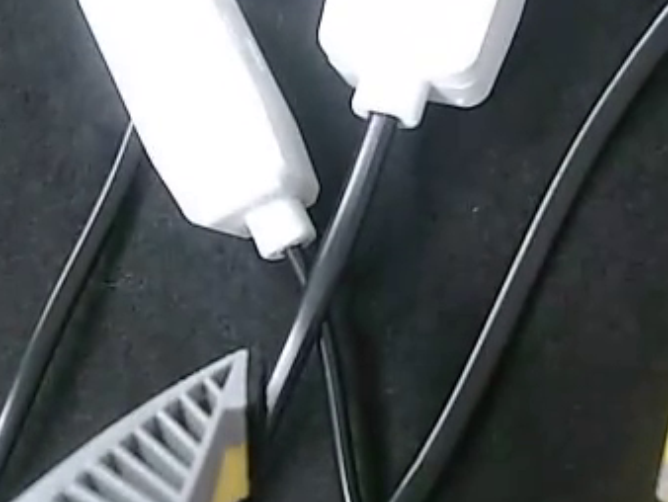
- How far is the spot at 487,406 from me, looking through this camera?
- The camera is 14.9 cm from the spot at 487,406.
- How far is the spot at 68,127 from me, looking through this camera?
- The camera is 18.6 cm from the spot at 68,127.
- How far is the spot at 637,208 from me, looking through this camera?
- The camera is 14.8 cm from the spot at 637,208.
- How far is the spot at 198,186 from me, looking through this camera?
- The camera is 14.5 cm from the spot at 198,186.
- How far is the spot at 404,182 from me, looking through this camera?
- The camera is 16.1 cm from the spot at 404,182.
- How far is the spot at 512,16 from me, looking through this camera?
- The camera is 15.2 cm from the spot at 512,16.
